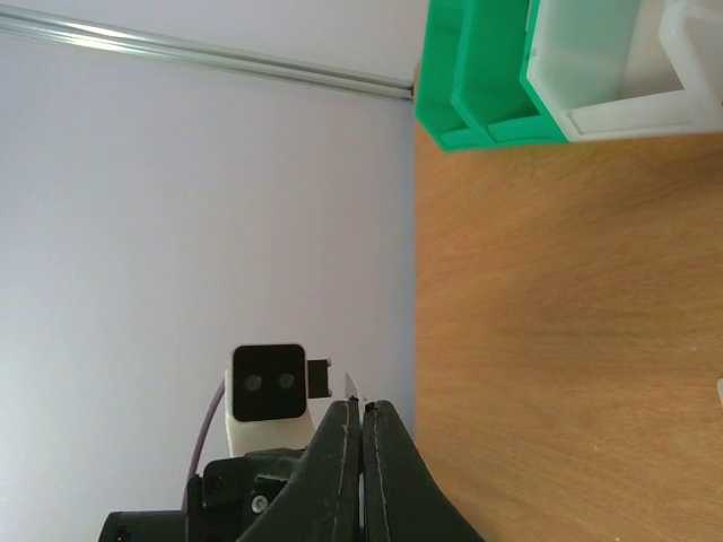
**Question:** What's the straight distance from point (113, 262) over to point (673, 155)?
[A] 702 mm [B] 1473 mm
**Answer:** A

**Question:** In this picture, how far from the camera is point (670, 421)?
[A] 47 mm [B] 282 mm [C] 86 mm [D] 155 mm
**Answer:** B

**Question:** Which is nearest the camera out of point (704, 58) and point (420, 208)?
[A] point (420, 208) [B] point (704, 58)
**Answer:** B

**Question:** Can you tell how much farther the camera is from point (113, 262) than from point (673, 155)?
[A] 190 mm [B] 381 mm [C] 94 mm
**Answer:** B

